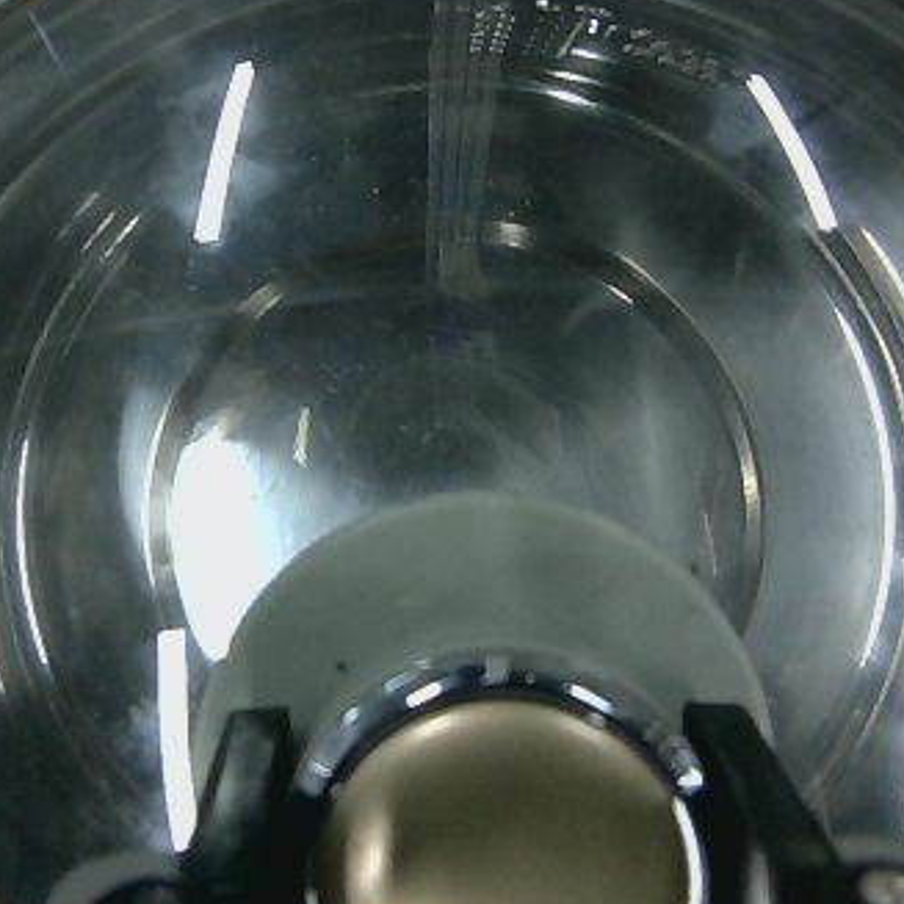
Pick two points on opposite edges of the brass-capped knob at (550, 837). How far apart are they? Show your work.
Physical size ≈ 3.7 cm
Endpoints: (324, 837), (695, 837)
Size in pixels = 695 − 324 = 371 px
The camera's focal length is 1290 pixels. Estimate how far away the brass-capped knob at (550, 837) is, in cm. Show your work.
Distance = focal length × physical size ÷ size in pixels = 1290 × 3.7 ÷ 371 = 12.9 cm
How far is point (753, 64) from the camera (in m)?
0.202
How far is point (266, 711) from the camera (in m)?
0.150
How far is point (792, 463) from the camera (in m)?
0.274
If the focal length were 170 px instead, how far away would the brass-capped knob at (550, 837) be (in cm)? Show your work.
Distance = focal length × physical size ÷ size in pixels = 170 × 3.7 ÷ 371 = 1.7 cm
